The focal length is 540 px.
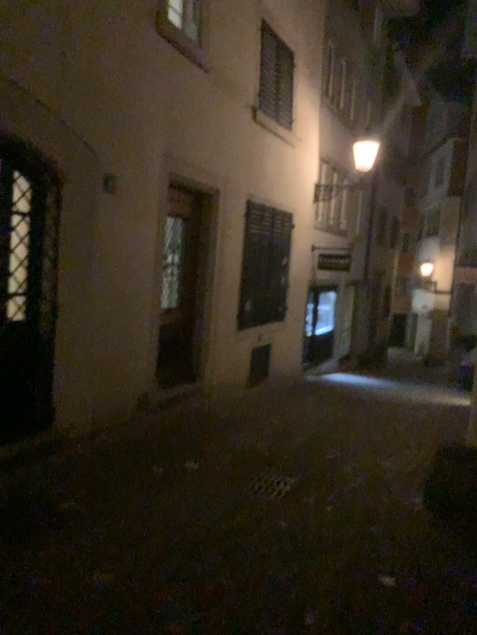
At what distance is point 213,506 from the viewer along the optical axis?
3924mm

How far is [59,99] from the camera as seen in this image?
4230mm

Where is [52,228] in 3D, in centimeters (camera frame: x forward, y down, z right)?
(454, -70, -157)

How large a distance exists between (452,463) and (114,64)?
14.1 feet

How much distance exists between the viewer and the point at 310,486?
177 inches

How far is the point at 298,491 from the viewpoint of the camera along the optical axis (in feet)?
14.3

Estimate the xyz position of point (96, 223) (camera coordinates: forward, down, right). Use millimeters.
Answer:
(4863, -793, -1276)

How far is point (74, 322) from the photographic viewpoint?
4770 mm

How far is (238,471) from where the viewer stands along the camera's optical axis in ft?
15.6

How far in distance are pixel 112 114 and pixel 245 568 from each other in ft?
12.6

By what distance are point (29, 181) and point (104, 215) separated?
770 mm

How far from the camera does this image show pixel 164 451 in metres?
4.87

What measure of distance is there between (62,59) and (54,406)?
2.86 m

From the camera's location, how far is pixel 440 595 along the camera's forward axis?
2.88 metres

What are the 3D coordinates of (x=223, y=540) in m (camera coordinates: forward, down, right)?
(3.39, 1.46, -0.09)

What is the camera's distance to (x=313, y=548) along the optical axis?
336 centimetres
